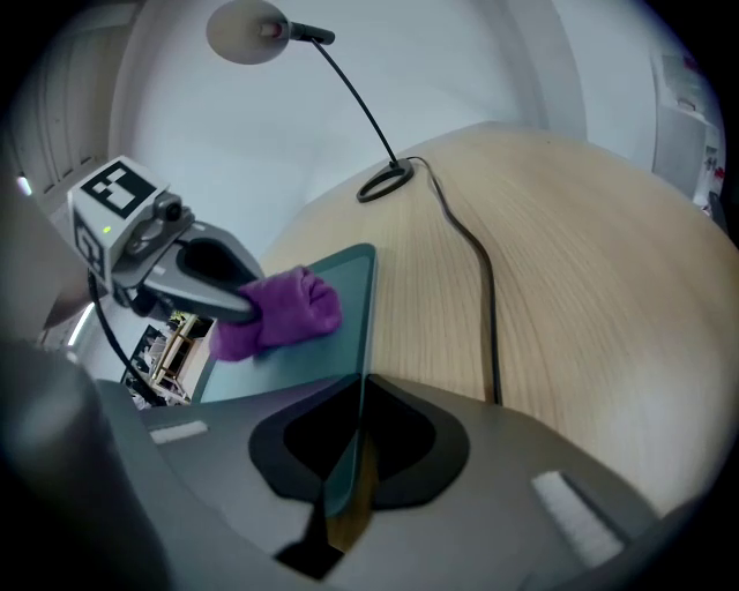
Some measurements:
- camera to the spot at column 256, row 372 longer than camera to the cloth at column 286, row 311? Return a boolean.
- True
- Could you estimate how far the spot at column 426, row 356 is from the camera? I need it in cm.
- 9.8 centimetres
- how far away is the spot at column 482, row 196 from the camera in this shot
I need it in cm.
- 16.2 centimetres
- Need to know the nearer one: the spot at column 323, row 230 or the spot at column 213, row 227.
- The spot at column 213, row 227
